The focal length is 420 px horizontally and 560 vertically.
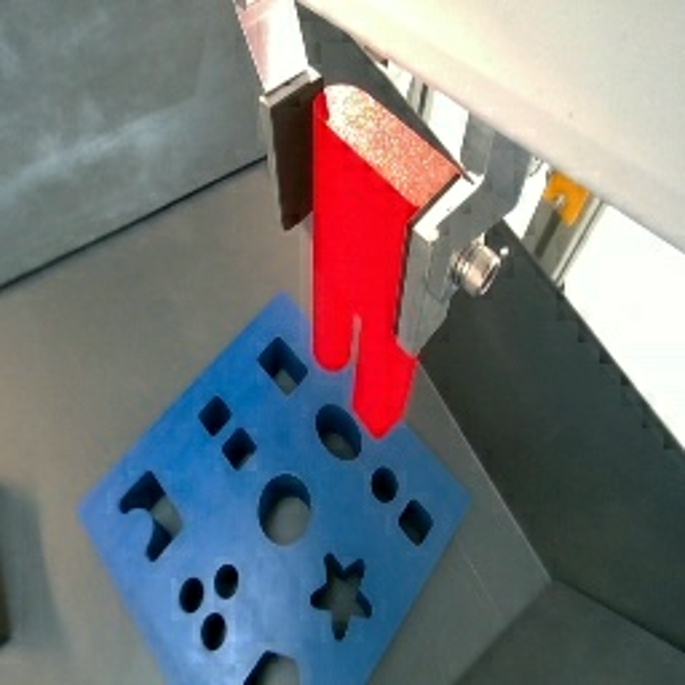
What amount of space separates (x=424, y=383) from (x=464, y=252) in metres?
0.34

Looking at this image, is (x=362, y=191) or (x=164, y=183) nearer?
(x=362, y=191)

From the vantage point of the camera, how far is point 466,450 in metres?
0.41

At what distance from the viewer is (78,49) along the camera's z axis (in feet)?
1.54

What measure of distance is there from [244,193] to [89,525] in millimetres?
338

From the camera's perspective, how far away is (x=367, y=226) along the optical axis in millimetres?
129

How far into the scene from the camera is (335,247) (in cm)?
14.9

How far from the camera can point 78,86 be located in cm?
47.2

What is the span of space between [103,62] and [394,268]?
507mm

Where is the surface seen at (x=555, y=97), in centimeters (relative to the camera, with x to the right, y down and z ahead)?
(3.2, -2.7, 6.0)

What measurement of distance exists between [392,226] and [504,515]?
1.103ft

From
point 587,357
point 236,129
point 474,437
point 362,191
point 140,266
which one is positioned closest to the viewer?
point 362,191

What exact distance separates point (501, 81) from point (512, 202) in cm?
3.5

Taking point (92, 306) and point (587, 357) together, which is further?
point (92, 306)

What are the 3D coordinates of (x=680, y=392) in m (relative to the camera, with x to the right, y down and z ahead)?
(0.369, 0.040, 0.441)

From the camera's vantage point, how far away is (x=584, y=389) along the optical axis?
0.31 m

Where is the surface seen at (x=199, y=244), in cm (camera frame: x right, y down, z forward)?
(-16.4, -8.9, 50.4)

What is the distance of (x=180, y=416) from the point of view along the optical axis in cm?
36.4

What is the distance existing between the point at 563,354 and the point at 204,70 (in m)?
0.47

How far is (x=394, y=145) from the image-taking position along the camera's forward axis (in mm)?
125

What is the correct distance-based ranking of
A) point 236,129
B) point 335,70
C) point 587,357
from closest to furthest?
point 587,357 < point 335,70 < point 236,129

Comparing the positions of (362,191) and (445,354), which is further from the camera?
(445,354)

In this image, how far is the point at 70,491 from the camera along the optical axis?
38.6cm
